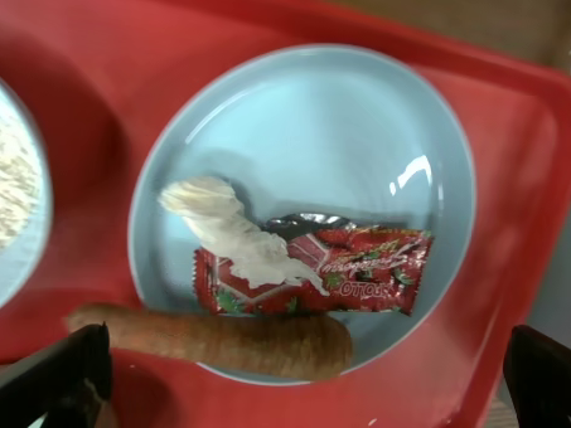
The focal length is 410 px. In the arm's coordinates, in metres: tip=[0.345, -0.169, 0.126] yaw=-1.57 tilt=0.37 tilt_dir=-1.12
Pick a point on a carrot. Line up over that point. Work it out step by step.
Carrot: pixel (298, 348)
Spot straight below the gripper: (233, 211)
Error right in the image ≈ 0.028 m
Error up in the image ≈ -0.072 m
Image right, in the arm's axes = (cos(yaw), sin(yaw)) = (cos(-1.57), sin(-1.57)) = (0.001, -1.000)
Image up, in the arm's axes = (-sin(yaw), cos(yaw)) = (1.000, 0.001)
Move = error right × image right + error up × image up = 0.028 × (0.001, -1.000) + (-0.072) × (1.000, 0.001) = (-0.072, -0.028) m
New position = tip + move = (0.345, -0.169) + (-0.072, -0.028) = (0.273, -0.197) m
Length of the move = √((-0.072)² + (-0.028)²) = 0.077 m
Lined up before the move (within 0.02 m)? 0.077 ≥ 0.02, so no
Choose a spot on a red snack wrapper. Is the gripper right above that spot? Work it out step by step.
Red snack wrapper: pixel (367, 259)
Spot straight below the gripper: (233, 211)
Error right in the image ≈ 0.077 m
Error up in the image ≈ -0.040 m
Image right, in the arm's axes = (cos(yaw), sin(yaw)) = (cos(-1.57), sin(-1.57)) = (0.001, -1.000)
Image up, in the arm's axes = (-sin(yaw), cos(yaw)) = (1.000, 0.001)
Move = error right × image right + error up × image up = 0.077 × (0.001, -1.000) + (-0.040) × (1.000, 0.001) = (-0.040, -0.077) m
New position = tip + move = (0.345, -0.169) + (-0.040, -0.077) = (0.305, -0.246) m
Length of the move = √((-0.040)² + (-0.077)²) = 0.087 m
Lined up (within 0.02 m)? 0.087 ≥ 0.02, so no
